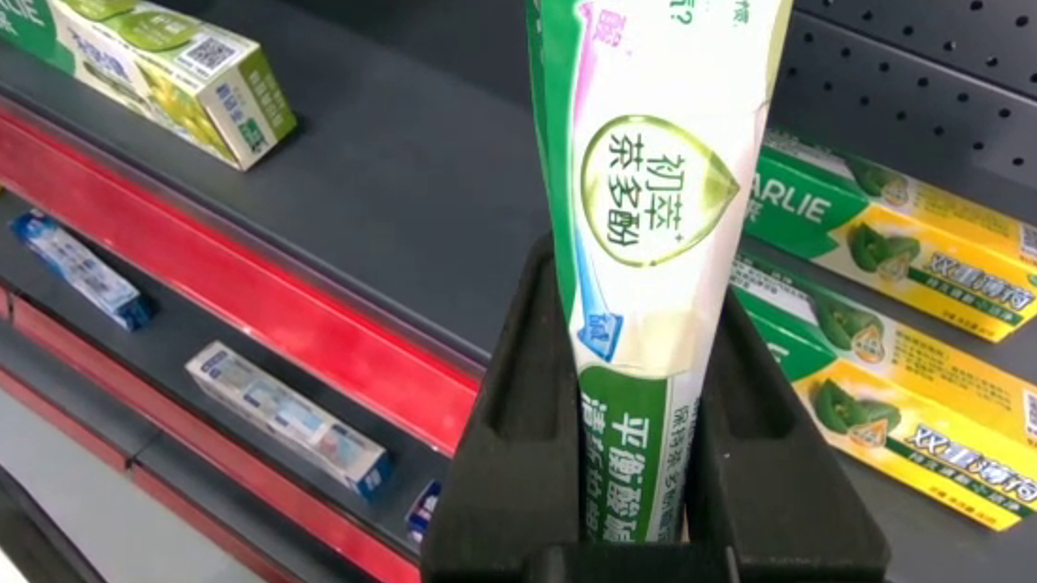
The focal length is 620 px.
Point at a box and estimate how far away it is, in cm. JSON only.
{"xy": [958, 429], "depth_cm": 21.8}
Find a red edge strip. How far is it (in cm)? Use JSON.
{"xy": [404, 383], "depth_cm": 26.3}
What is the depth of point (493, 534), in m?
0.07
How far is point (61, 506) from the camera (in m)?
1.05
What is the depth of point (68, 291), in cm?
73.8
